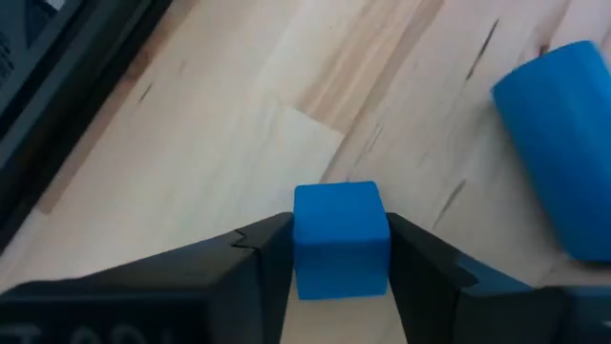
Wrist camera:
quick check: the small deep blue cube near (341, 239) or pixel (248, 102) closer to cam?

small deep blue cube near (341, 239)

How far away does pixel (479, 319) sit from the point where this was shot, in mm?

53

Seen from the camera, which is farther off, pixel (266, 322) or pixel (386, 194)?

pixel (386, 194)

What is the range offset of pixel (18, 246) behind pixel (384, 256), in mm?

22

What's the camera depth reading for pixel (411, 123), in mm?

107

Give me the direct distance from the small deep blue cube near (341, 239) to pixel (386, 194). Give it in mm.

26

What is the distance between pixel (411, 123) and pixel (248, 102), measured point to point, in mm?

59

